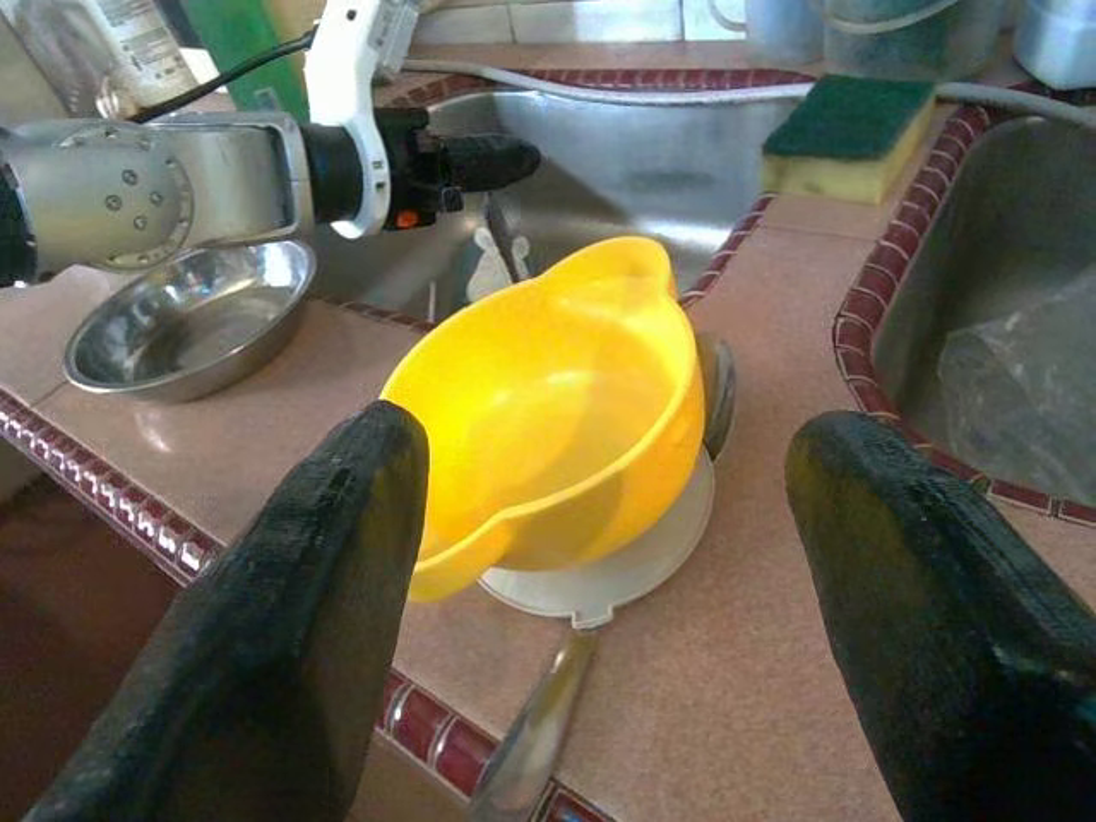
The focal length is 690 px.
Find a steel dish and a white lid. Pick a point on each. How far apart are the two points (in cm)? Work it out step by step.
Steel dish: at (190, 317), depth ≈ 44.1 cm
White lid: at (648, 567), depth ≈ 22.1 cm
Difference in the image plane ≈ 28.3 cm
Depth difference = 44.1 − 22.1 = 22.0 cm
Distance = √(difference in the image plane² + depth difference²) = √(28.3² + 22.0²) = 35.8 cm
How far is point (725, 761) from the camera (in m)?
0.19
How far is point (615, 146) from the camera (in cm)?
61.3
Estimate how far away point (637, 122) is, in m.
0.58
